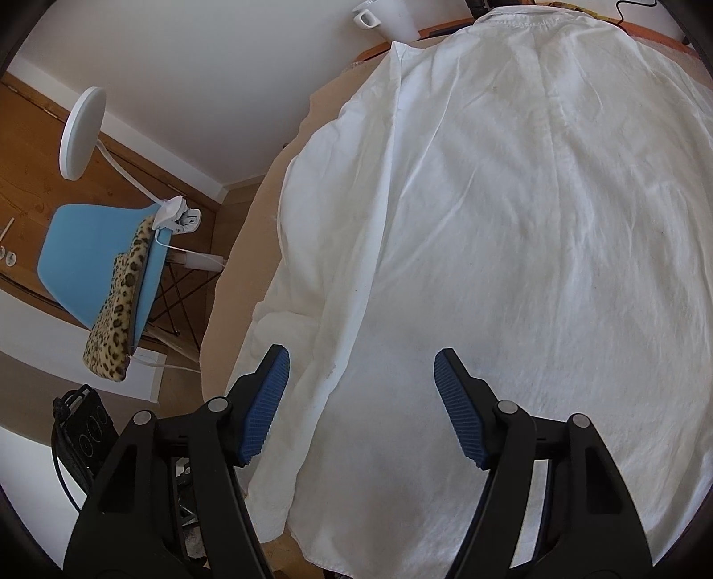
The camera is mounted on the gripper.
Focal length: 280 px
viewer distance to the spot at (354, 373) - 159 mm
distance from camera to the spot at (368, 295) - 172 mm
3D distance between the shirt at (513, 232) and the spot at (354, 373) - 123 mm
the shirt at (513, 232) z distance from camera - 133 mm
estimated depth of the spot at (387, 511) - 113 mm
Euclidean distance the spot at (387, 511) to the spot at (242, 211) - 1281 mm
